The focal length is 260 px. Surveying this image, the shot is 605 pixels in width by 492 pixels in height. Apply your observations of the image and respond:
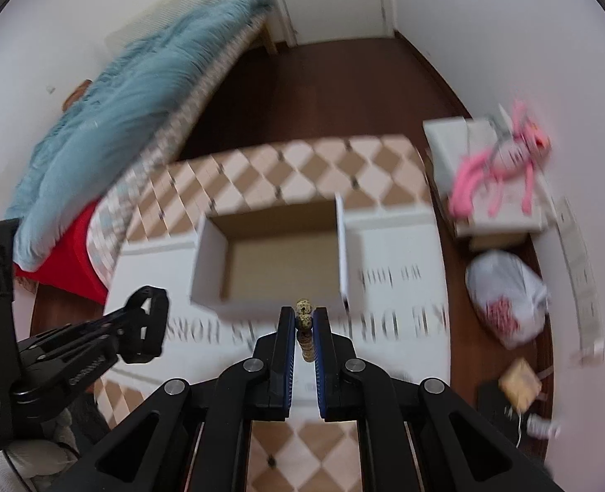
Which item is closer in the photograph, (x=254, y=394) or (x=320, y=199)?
(x=254, y=394)

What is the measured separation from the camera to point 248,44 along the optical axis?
1.13m

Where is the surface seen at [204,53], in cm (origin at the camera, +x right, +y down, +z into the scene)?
(-37.4, -74.0, 72.3)

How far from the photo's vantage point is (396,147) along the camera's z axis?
1.306 ft

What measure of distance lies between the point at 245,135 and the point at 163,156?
70.6 cm

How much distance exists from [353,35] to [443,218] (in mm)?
1965

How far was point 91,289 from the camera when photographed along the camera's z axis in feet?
1.75

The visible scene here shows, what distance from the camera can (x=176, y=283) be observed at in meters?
0.37

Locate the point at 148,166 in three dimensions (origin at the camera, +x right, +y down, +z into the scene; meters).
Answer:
(-0.400, -0.209, 0.559)

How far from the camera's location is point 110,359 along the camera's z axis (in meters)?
0.11

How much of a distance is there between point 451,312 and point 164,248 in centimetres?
76.2

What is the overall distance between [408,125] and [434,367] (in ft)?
3.66

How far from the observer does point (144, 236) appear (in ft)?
1.43

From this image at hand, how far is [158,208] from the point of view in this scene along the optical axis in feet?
1.50

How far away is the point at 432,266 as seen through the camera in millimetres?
300

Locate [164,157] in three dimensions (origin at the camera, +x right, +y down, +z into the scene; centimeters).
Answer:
(-37.7, -24.1, 59.8)

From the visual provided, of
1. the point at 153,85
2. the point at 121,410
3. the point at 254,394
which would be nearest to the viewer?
the point at 254,394

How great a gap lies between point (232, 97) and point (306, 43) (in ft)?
3.23

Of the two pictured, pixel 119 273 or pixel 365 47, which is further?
pixel 365 47

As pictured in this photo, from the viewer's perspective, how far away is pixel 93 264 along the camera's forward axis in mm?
442

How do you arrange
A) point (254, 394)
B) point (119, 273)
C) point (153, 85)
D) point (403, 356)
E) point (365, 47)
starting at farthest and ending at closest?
point (365, 47)
point (153, 85)
point (119, 273)
point (403, 356)
point (254, 394)

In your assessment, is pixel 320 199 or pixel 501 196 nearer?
pixel 320 199

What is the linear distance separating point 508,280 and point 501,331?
143mm
